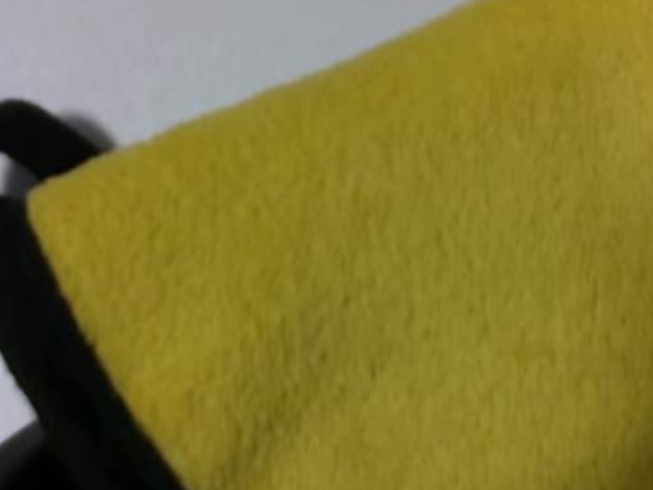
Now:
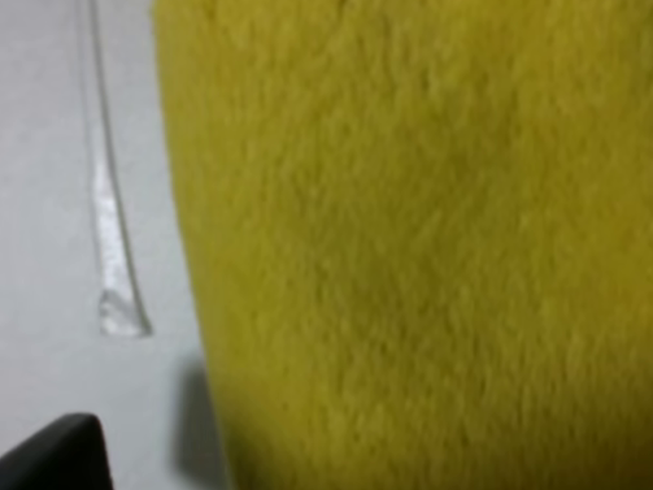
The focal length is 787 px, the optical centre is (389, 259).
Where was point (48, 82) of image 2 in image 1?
out of view
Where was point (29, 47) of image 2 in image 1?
out of view
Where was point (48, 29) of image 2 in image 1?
out of view
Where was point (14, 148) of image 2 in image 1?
out of view
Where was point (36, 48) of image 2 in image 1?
out of view
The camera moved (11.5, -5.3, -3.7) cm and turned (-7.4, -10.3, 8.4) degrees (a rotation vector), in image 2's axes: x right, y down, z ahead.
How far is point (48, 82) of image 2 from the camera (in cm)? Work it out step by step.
In image 1: out of view, so can't triangulate
Depth by eye ≈ 13.7 cm
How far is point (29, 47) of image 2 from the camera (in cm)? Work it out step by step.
In image 1: out of view, so can't triangulate
Depth by eye ≈ 13.7 cm
